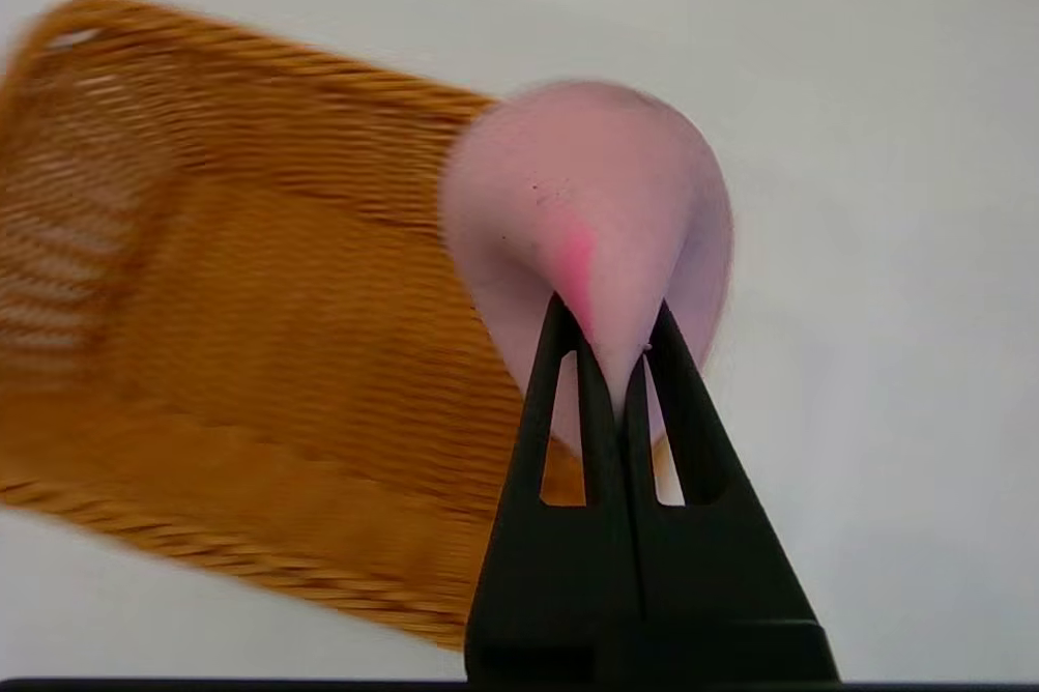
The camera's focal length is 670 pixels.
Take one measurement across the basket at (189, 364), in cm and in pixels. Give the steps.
True size ~ 19.6 cm
Edges: (144, 548), (305, 48)
Size in the image = sqrt((305 - 144)**2 + (548 - 48)**2) = 525 px
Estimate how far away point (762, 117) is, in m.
0.37
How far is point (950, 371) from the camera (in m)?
0.33
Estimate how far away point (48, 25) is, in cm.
27.8
